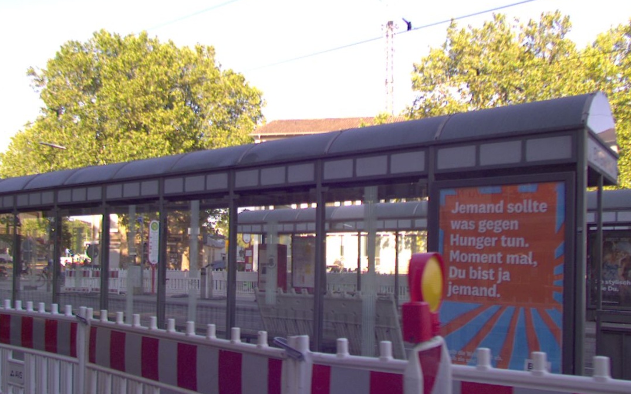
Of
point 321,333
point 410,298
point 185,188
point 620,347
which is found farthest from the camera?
point 410,298

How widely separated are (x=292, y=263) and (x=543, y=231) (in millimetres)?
14641

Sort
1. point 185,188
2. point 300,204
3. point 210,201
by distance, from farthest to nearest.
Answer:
point 210,201
point 300,204
point 185,188

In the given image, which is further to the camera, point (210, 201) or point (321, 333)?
point (210, 201)

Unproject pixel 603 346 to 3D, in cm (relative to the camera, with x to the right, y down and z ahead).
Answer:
(233, 118, 471)

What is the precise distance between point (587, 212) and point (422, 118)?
2107 millimetres

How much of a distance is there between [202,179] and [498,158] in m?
3.90

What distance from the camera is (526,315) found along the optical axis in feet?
16.7

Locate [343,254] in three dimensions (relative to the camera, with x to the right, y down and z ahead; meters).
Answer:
(0.87, 1.76, 18.44)

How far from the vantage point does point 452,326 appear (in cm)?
549

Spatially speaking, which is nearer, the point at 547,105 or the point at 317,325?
the point at 547,105

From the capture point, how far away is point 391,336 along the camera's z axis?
6.35 metres

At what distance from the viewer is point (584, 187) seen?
494cm

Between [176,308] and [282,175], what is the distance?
45.5 ft

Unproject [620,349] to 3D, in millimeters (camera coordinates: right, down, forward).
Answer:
(2484, 1209, 4731)

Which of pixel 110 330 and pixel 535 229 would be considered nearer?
pixel 535 229

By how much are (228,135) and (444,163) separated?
58618mm

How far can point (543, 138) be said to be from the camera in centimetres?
521

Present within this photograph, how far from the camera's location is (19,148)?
74027 millimetres

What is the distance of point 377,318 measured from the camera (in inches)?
243

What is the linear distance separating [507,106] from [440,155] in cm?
82

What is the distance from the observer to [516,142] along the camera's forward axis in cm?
537

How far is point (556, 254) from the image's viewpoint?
16.6 feet
